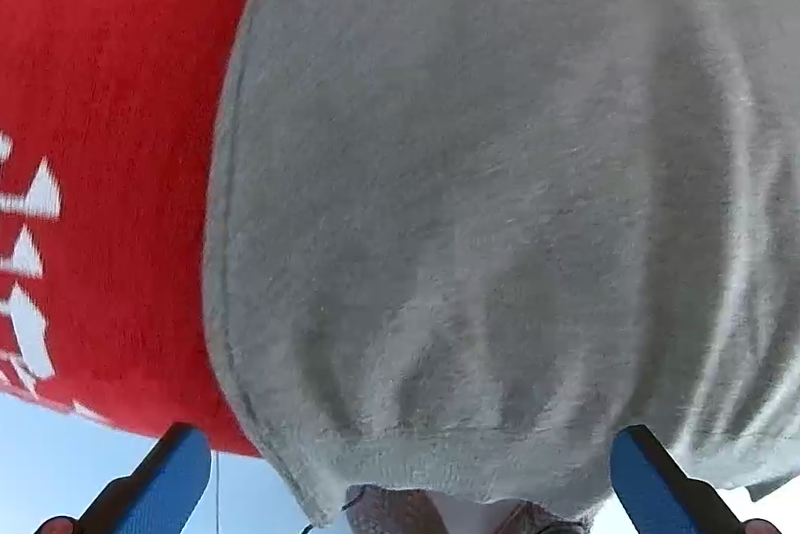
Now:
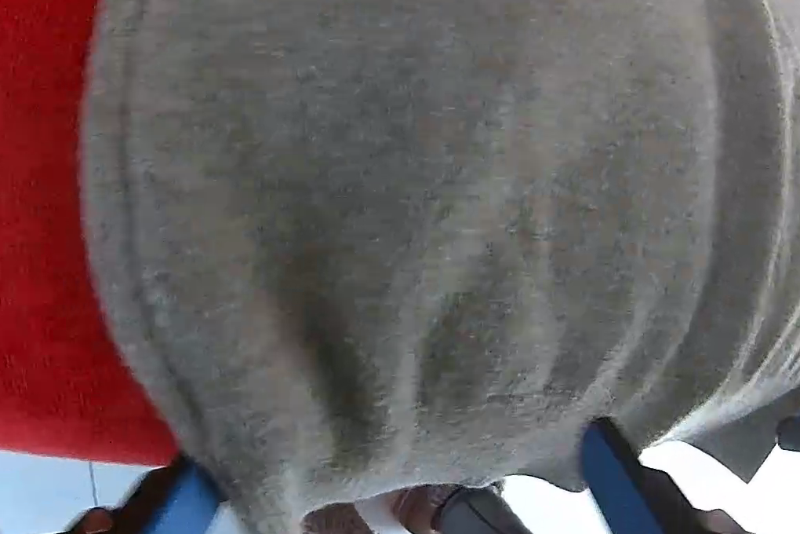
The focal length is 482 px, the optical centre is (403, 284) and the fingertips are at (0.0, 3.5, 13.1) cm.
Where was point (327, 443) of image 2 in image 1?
[334, 442]
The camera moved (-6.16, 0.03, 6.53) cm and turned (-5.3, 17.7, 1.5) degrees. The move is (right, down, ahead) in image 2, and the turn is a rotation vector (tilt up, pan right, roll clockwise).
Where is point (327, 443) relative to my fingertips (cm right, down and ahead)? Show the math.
Same point in image 1: (334, 442)
Lens distortion: small
Without the rotation = (334, 442) rotated by (5.3, -17.7, -1.5) degrees = (178, 410)
Parallax in x = 178 - 327 = -149 px
Pixels from centre = 178 - 403 = -225 px
Depth = (focal length * move right - pixels from centre * move ahead) / parallax = (482 * (-6.16) - (-225) * 6.53) / (-149) = (-2969.12 - (-1469.25)) / (-149) = -1499.87 / (-149) = 10.1 cm
Right of the camera: about -1.7 cm
Down from the camera: about 3.5 cm
Offset = (right, down, depth) - fingertips = (-1.7, 3.5, 10.1) - (0.0, 3.5, 13.1) = (-1.7, 0.0, -3.0) cm
Between the fingers? maybe
